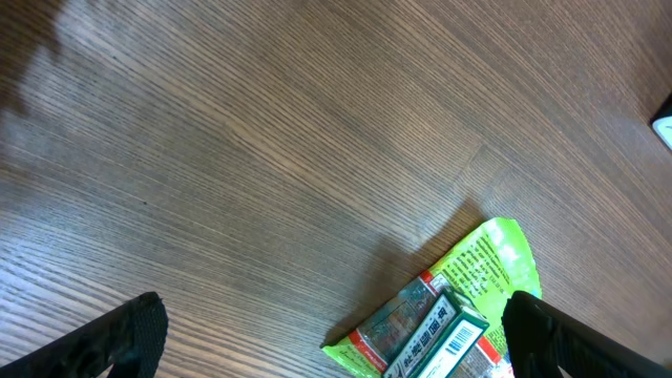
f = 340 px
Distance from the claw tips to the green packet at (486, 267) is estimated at 21.4 cm.
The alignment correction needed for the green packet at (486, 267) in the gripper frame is 11.9 cm right and 10.2 cm down.
